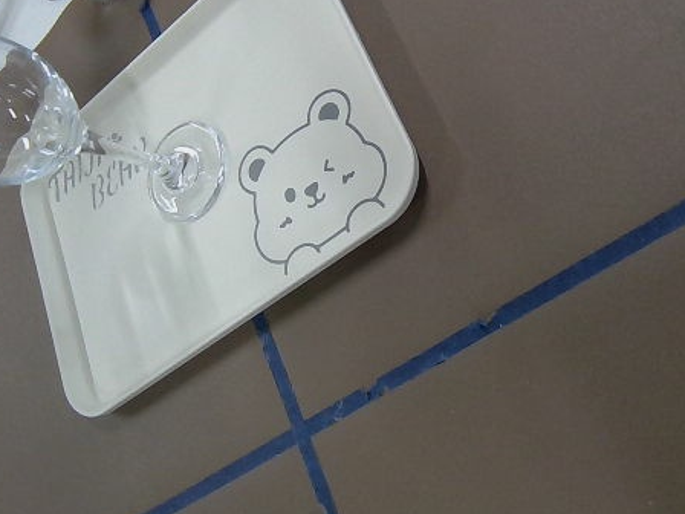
point x=334, y=442 depth (from camera) ... 15.8 inches
camera-to-point x=398, y=207 distance ... 15.1 inches
nearer of point x=68, y=32 and point x=447, y=109 ... point x=447, y=109
point x=387, y=282 camera distance ... 15.6 inches
point x=609, y=110 camera depth ... 13.3 inches
line length point x=387, y=282 to point x=609, y=110 ... 5.8 inches
